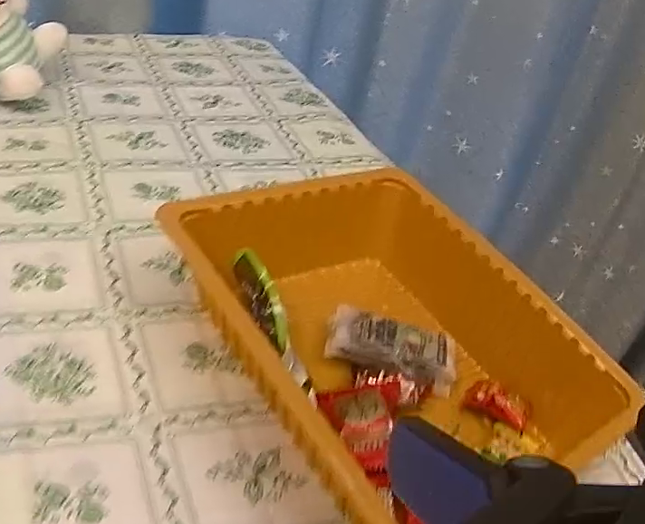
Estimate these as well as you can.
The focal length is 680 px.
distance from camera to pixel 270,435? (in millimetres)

Depth: 369 millimetres.

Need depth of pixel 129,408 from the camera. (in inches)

14.0 inches or so.

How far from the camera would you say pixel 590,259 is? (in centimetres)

Its depth is about 129.3 centimetres.

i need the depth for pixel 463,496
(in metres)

It's 0.108 metres away.

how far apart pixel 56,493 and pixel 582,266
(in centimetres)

Straight line: 120.7 centimetres.

